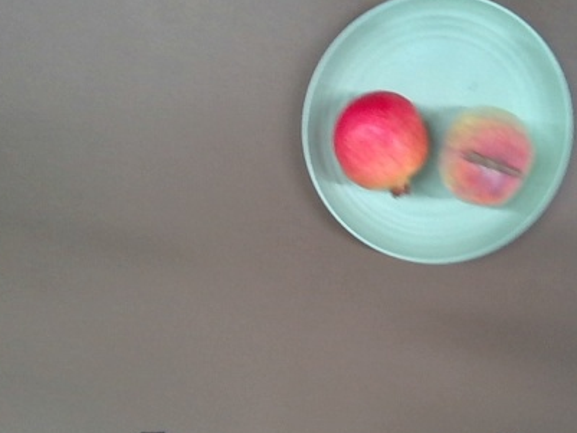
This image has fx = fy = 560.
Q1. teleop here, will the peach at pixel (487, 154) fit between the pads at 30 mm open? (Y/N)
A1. N

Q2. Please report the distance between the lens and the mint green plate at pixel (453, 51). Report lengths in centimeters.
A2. Maybe 47.1 cm.

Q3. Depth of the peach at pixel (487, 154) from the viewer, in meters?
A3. Close to 0.433 m.

